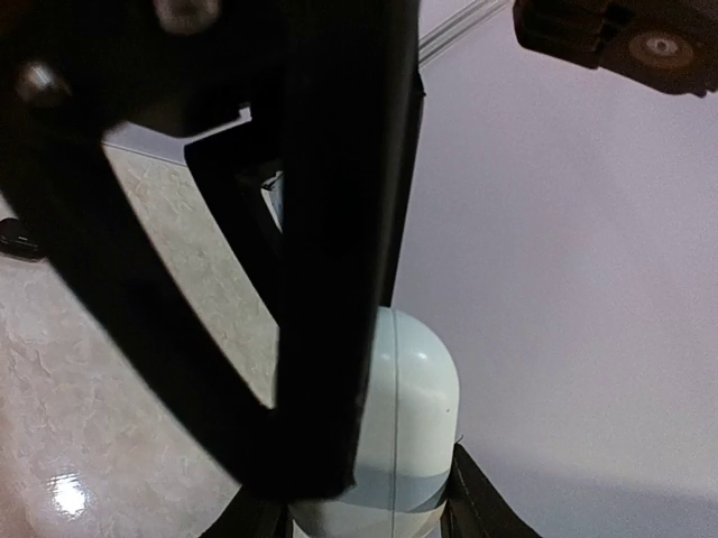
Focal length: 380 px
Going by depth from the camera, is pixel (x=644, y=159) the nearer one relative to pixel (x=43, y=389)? no
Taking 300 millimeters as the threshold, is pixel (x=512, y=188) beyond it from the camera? yes
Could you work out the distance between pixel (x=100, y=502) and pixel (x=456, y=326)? Close to 503 millimeters.
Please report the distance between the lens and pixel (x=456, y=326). 555 millimeters.
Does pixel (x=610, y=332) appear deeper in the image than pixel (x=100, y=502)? yes
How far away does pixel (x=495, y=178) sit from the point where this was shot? Around 537 millimeters.
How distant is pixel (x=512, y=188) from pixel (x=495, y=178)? About 31 millimeters.
